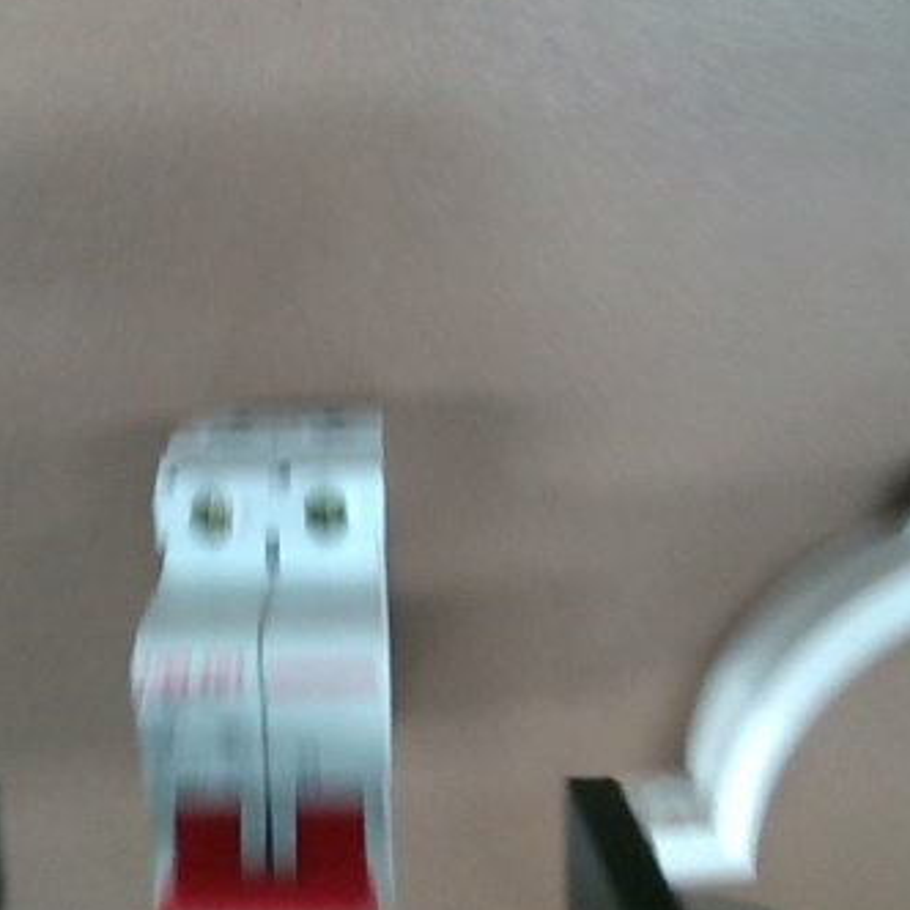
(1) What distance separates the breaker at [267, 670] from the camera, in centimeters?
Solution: 14.7 centimeters
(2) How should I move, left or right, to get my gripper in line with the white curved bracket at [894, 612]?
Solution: right
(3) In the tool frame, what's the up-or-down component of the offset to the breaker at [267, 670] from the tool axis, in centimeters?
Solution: 2.7 centimeters up
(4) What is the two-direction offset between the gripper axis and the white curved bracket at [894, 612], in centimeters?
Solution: 11.0 centimeters right, then 2.2 centimeters up
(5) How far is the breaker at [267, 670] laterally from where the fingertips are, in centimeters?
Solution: 0.1 centimeters left
